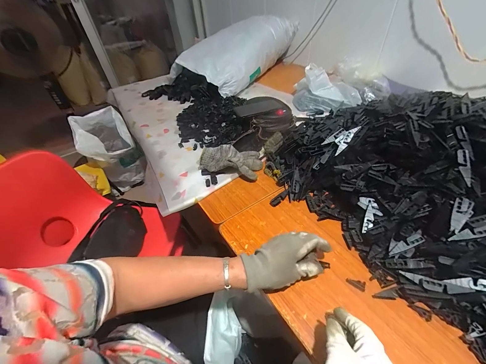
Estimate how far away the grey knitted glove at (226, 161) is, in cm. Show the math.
Endpoints: (200, 155), (262, 167)
Actual span ≈ 18.3 cm
Apparent span = √((262 - 200)² + (167 - 155)²) = 63 px
Focal length ≈ 220 px
Distance = focal length · actual span / apparent span = 220 · 18.3 / 63 = 63.9 cm
